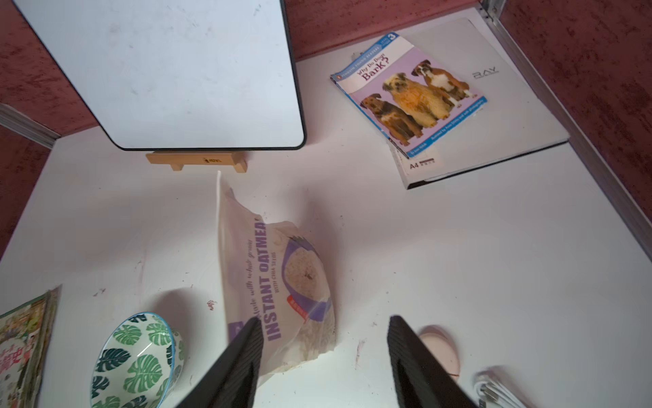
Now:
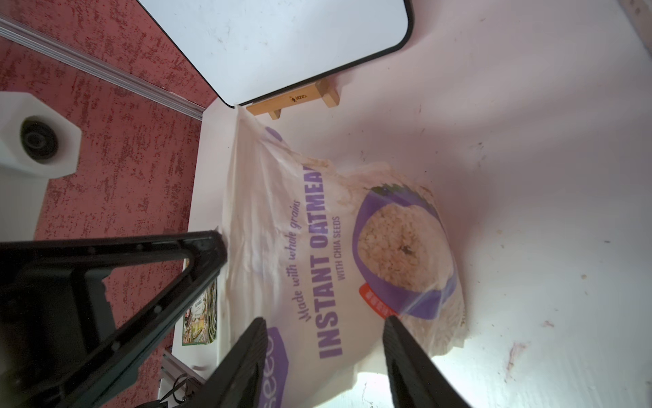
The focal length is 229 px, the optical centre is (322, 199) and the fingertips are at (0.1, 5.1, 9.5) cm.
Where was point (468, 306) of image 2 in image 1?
[336, 321]
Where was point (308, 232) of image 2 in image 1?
[258, 260]
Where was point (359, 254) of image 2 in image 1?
[285, 277]
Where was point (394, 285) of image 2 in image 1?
[304, 296]
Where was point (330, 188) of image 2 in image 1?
[270, 234]
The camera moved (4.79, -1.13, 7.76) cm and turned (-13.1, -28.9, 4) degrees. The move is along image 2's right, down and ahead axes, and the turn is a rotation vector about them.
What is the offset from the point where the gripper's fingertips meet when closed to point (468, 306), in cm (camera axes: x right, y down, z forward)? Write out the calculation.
In image 1: (336, 321)
Lens distortion: small, but non-square pixels can throw off triangulation
Depth by eye ~ 20.7 cm
Right of the camera ~ 13.3 cm
Down from the camera ~ 9.0 cm
Offset = (right, down, depth) - fingertips = (13.3, 9.0, 20.7) - (0.1, 5.1, 9.5) = (13.2, 3.9, 11.2) cm
Between the fingers? no
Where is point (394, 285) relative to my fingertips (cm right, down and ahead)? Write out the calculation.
In image 1: (304, 296)
Lens distortion: small, but non-square pixels can throw off triangulation
Depth by eye ~ 12.9 cm
Right of the camera ~ 4.1 cm
Down from the camera ~ 4.5 cm
Offset = (right, down, depth) - fingertips = (4.1, 4.5, 12.9) - (0.1, 5.1, 9.5) = (4.0, -0.6, 3.4) cm
Between the fingers? no
